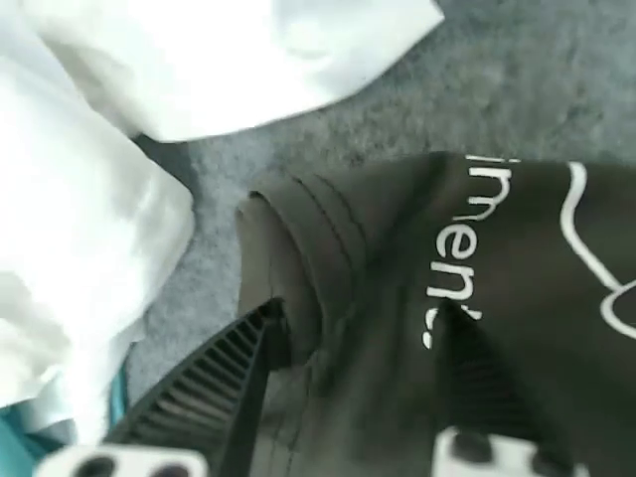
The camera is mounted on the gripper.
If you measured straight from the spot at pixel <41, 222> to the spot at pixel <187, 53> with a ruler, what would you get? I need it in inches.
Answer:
about 2.5 in
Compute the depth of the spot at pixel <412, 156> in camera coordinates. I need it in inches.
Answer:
about 5.6 in
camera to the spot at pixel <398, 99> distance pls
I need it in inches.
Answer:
about 5.8 in
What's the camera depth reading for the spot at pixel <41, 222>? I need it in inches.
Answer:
about 4.8 in
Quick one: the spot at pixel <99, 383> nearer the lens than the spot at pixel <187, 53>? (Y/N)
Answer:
N
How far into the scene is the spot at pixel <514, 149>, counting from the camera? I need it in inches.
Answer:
about 5.9 in
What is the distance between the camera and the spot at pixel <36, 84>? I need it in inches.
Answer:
about 4.3 in
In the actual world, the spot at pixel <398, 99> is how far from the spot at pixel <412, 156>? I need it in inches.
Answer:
about 0.8 in
